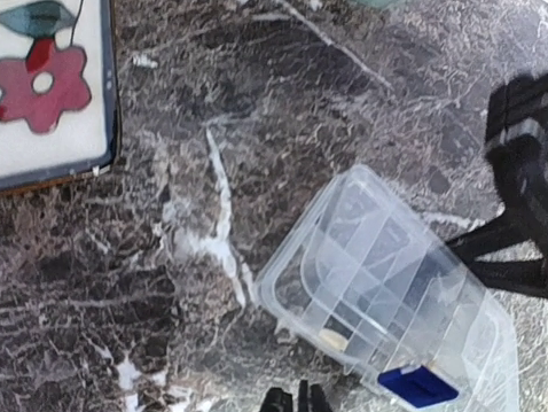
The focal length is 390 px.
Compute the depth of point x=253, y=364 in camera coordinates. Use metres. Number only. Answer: 0.142
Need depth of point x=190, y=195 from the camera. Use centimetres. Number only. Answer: 14.7
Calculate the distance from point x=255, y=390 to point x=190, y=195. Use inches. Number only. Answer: 3.1
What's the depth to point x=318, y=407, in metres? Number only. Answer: 0.079
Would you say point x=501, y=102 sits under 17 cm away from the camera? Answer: Yes
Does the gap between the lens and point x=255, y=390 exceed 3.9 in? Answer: Yes
